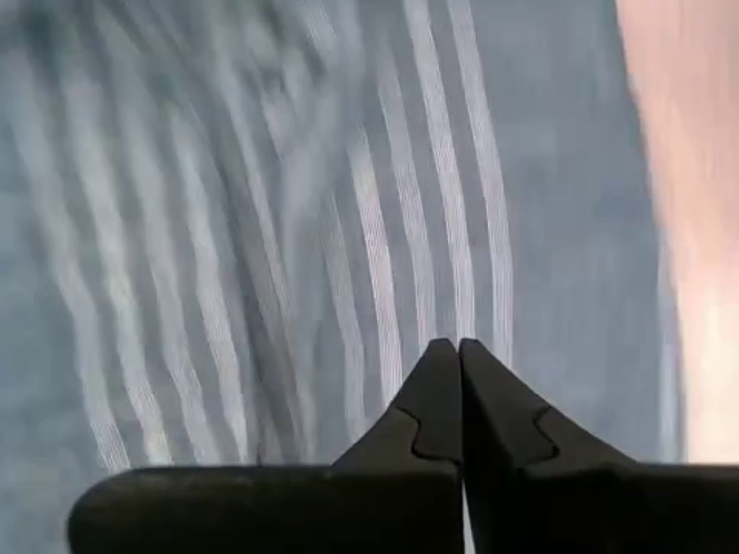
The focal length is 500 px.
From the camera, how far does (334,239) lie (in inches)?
7.66

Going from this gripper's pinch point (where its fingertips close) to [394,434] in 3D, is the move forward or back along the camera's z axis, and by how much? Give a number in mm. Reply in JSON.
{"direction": "back", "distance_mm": 43}

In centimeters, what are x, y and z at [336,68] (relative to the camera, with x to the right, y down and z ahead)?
(-1.2, -7.7, 18.5)

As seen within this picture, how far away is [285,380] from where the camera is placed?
0.652ft

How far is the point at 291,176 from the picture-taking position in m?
0.195

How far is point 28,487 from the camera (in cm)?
19.0

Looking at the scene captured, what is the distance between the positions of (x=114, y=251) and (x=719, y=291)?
10.47 inches

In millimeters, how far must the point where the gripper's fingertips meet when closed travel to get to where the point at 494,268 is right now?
104

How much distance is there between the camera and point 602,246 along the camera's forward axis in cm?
20.7

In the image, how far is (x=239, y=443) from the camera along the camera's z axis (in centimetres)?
20.0

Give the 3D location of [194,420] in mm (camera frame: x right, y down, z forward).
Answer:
(-67, 55, 197)

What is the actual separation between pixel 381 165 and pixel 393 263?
39 millimetres

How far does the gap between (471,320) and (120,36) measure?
0.170m

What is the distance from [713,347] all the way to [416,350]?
5.97 inches

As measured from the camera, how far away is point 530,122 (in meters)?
0.199

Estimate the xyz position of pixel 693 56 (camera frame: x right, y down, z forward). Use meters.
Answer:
(0.150, -0.102, 0.219)

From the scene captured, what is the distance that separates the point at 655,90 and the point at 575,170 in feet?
0.207

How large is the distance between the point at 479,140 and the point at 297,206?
0.253 ft

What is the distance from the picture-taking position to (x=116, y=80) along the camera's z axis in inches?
7.19

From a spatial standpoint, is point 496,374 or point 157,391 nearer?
point 496,374

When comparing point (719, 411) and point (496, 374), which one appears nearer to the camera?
point (496, 374)

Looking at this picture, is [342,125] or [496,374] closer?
[496,374]

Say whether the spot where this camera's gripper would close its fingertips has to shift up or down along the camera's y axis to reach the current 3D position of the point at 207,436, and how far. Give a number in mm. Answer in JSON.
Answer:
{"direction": "down", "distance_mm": 43}

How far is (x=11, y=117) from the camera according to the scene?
6.96 inches

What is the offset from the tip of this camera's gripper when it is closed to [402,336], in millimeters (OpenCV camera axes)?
(-5, 5, 94)
